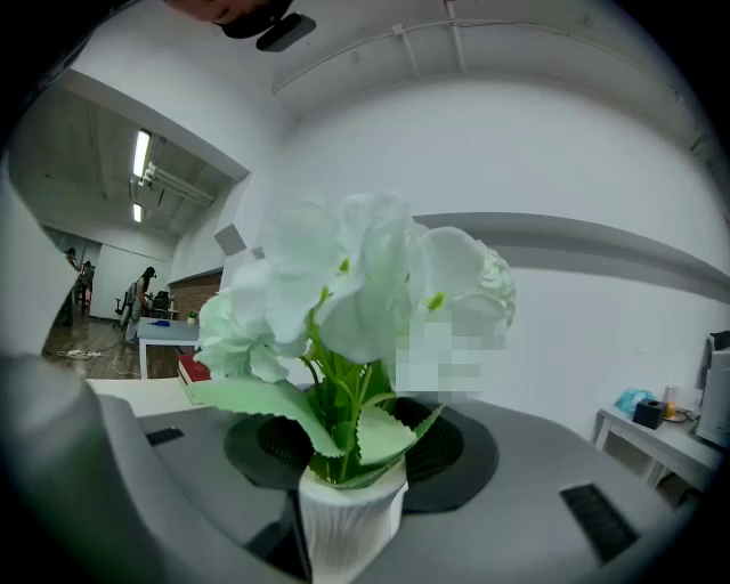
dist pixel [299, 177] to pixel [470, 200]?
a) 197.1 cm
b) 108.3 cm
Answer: b) 108.3 cm
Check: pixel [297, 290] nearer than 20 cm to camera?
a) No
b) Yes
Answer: b) Yes
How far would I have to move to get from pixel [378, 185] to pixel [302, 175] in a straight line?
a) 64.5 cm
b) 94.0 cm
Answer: a) 64.5 cm
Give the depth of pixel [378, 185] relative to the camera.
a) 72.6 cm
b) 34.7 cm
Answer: a) 72.6 cm
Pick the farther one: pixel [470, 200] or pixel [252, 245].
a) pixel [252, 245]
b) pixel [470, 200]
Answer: a) pixel [252, 245]
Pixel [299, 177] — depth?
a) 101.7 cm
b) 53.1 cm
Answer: a) 101.7 cm
